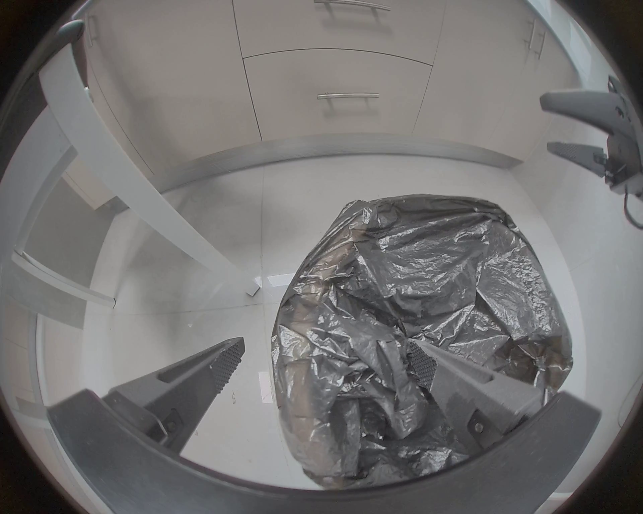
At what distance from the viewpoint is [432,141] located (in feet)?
1.660

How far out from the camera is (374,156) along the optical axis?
55.8cm

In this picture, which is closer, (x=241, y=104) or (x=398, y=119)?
(x=241, y=104)

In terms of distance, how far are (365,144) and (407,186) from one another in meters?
0.209

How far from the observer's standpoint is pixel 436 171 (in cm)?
53.1

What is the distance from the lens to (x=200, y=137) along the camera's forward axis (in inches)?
13.80

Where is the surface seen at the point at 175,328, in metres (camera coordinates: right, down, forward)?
(-0.325, 0.160, 0.298)

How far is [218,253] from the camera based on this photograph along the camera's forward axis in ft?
0.672

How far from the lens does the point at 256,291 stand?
13.43 inches

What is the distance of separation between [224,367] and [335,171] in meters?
0.557

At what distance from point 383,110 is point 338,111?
12.9cm

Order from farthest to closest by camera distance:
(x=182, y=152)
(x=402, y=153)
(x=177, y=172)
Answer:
(x=402, y=153) → (x=177, y=172) → (x=182, y=152)

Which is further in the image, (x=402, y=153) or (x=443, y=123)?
(x=402, y=153)

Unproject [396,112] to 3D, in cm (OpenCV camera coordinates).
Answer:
(21.2, -40.9, 37.5)

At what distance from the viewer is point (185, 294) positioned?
1.100 feet

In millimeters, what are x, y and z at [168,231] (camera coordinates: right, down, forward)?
(-147, -24, 133)

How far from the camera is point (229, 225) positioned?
1.398 ft

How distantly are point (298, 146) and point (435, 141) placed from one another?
508mm

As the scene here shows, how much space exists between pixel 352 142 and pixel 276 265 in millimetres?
473

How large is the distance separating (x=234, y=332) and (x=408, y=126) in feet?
2.323

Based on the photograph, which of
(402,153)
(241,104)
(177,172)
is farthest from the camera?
(402,153)

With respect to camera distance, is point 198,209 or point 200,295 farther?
point 198,209

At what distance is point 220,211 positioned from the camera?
0.449 metres
